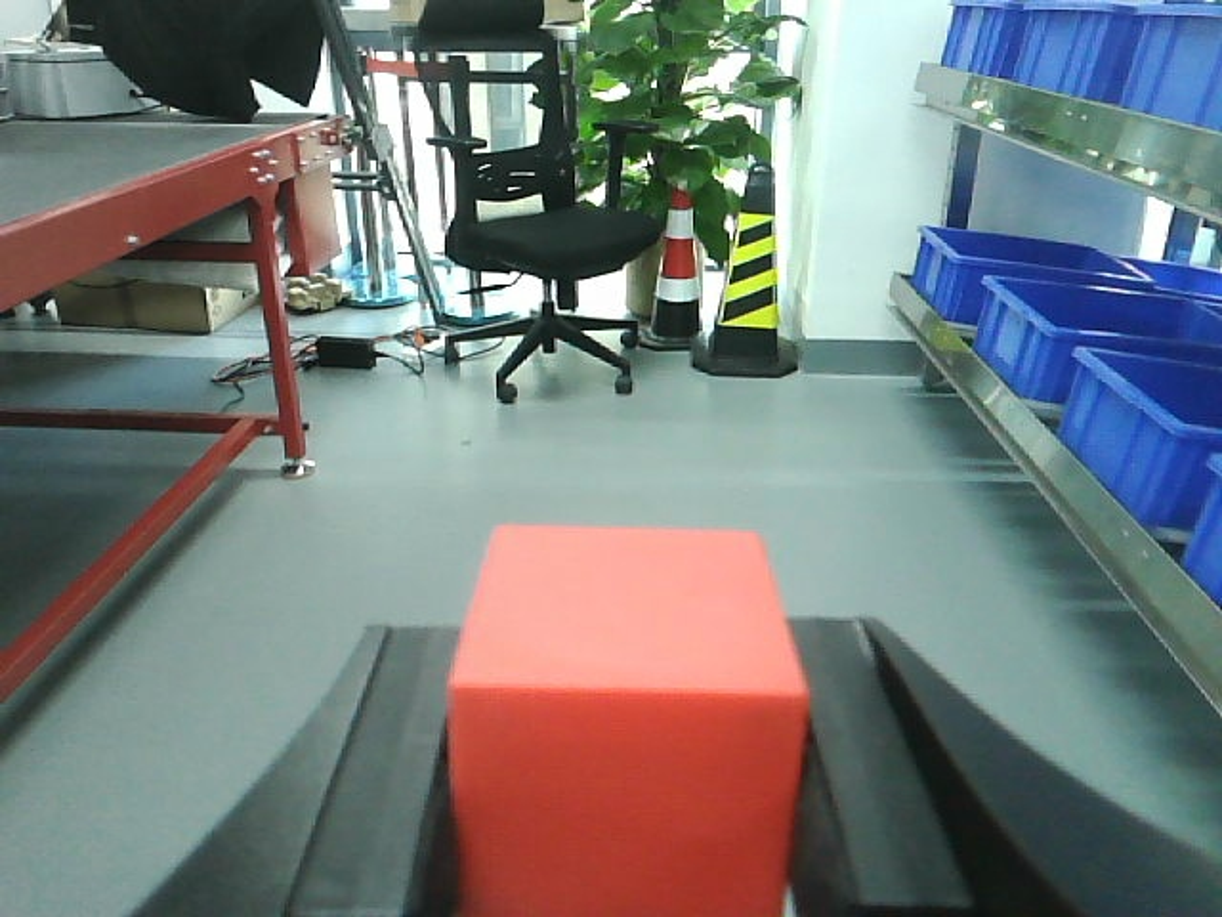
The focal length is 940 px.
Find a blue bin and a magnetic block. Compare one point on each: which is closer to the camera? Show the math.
Blue bin: pixel (1142, 415), depth ≈ 140.6 cm
Magnetic block: pixel (631, 715), depth ≈ 8.4 cm
Comparison: 8.4 < 140.6
Closer: magnetic block
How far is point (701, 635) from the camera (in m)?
0.090
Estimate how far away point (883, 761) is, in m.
0.087
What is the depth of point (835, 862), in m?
0.087
